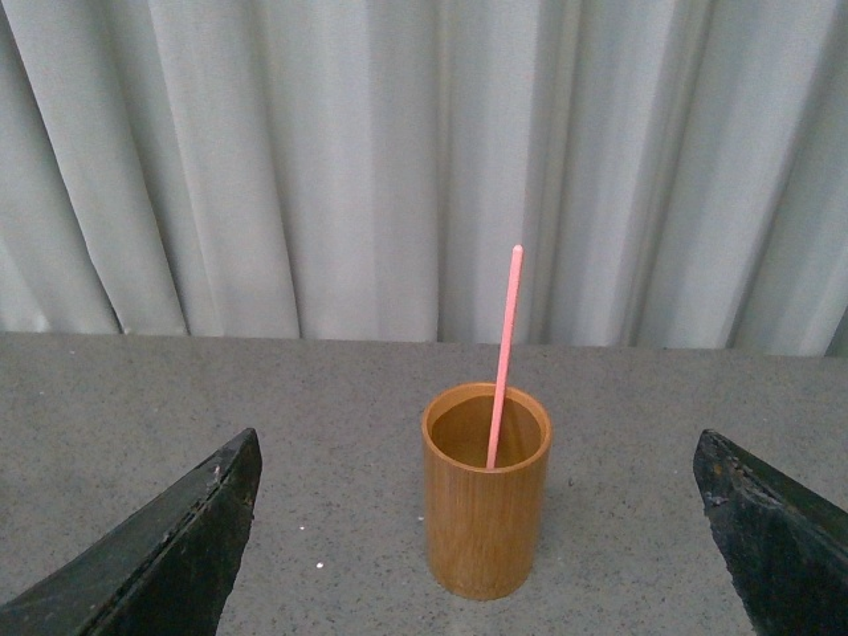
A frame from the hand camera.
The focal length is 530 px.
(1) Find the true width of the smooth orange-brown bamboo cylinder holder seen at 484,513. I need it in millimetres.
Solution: Around 72 millimetres across.
